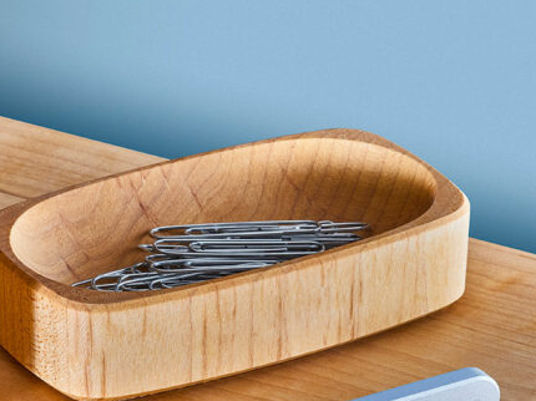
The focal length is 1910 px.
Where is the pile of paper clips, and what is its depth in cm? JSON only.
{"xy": [222, 250], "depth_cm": 63.9}
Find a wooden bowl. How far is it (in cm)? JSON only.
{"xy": [238, 301], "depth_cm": 58.7}
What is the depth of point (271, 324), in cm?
59.9
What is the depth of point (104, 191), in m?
0.644
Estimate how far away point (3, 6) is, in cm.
84.6
